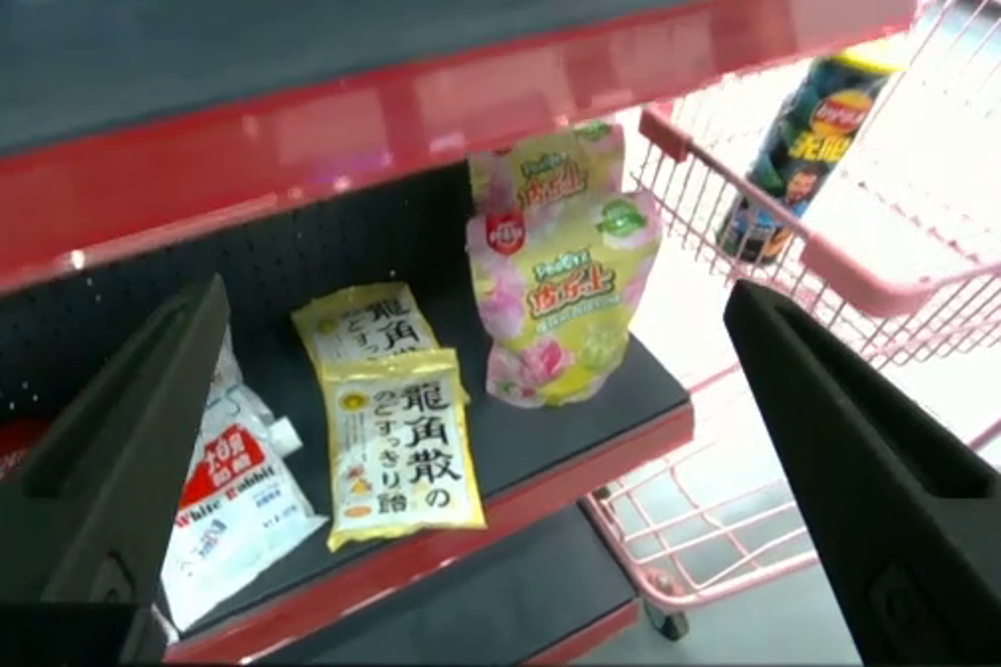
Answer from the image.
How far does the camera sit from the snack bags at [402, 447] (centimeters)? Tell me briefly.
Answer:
58.3 cm.
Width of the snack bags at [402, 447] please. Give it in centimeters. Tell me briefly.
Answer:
roughly 12.2 cm
